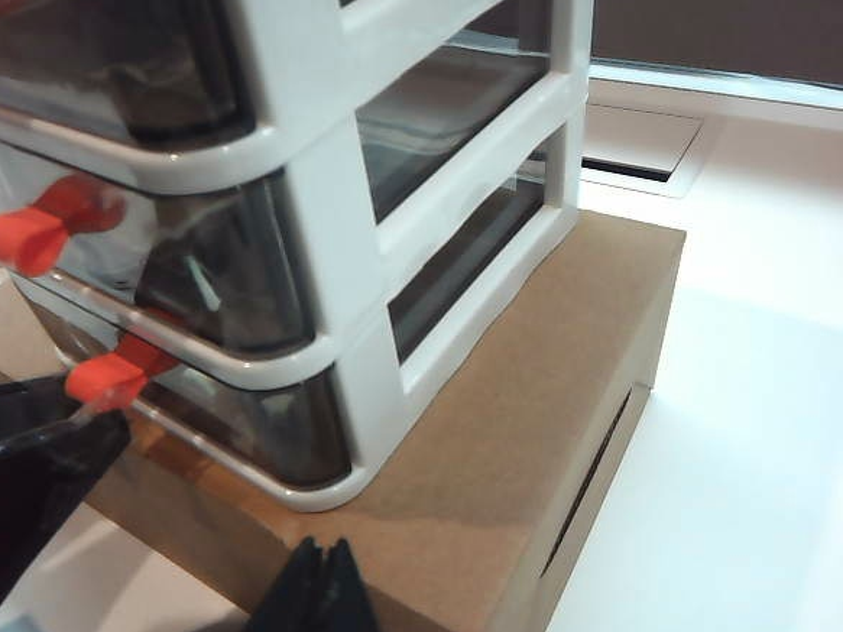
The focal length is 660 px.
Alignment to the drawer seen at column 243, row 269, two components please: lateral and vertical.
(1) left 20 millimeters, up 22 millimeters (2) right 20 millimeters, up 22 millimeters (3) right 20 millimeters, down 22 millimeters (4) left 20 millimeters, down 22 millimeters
1
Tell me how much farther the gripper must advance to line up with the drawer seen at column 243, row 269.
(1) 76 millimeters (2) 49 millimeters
2
